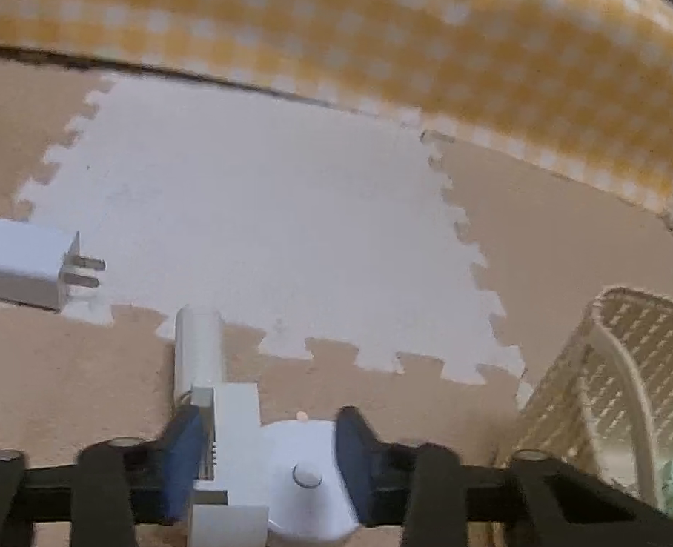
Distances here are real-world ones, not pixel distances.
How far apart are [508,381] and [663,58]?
37.8cm

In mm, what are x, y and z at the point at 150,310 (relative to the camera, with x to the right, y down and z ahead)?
(-87, 17, 251)

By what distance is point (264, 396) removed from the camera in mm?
234

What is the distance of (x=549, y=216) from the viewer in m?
0.461

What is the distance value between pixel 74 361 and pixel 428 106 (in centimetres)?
39.5

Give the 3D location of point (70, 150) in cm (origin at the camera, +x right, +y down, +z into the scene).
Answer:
(-17.4, -8.4, 33.0)

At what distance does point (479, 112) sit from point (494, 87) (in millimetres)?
30

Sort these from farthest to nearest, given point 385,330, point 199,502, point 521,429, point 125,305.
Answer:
point 385,330, point 125,305, point 521,429, point 199,502

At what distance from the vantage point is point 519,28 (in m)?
0.424

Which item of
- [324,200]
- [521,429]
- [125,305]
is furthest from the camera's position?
[324,200]

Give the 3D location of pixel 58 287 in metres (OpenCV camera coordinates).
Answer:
(-0.122, 0.006, 0.223)

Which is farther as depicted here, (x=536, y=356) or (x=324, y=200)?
(x=324, y=200)

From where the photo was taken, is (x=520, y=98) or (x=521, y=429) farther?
(x=520, y=98)

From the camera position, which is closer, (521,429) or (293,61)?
(521,429)

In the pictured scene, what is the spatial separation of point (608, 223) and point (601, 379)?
12.56 inches

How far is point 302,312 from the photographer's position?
281 millimetres

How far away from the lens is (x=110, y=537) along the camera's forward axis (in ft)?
0.215

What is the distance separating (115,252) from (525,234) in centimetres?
30.4

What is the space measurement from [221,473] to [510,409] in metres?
0.174

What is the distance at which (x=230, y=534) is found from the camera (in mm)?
141

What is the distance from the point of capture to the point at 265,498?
0.474ft

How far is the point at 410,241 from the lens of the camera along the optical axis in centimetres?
36.1

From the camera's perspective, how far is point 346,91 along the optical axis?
48.0 cm
